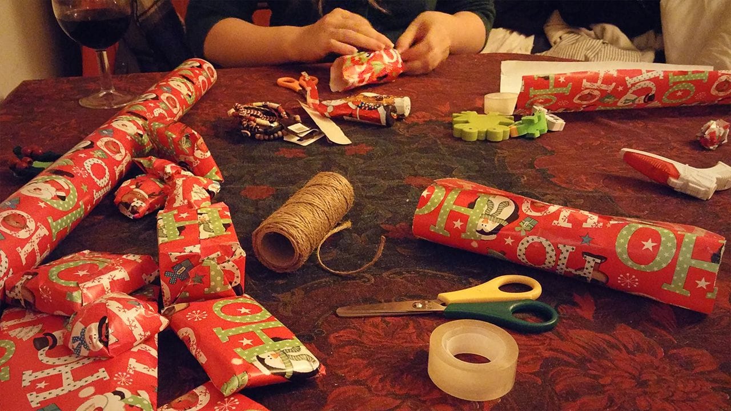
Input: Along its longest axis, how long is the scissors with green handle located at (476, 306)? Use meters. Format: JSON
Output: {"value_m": 0.165}
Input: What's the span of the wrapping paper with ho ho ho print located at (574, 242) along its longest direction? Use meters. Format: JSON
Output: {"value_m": 0.242}
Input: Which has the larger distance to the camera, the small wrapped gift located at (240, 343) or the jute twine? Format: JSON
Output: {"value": "jute twine"}
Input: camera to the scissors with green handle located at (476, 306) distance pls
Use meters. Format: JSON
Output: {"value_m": 0.633}
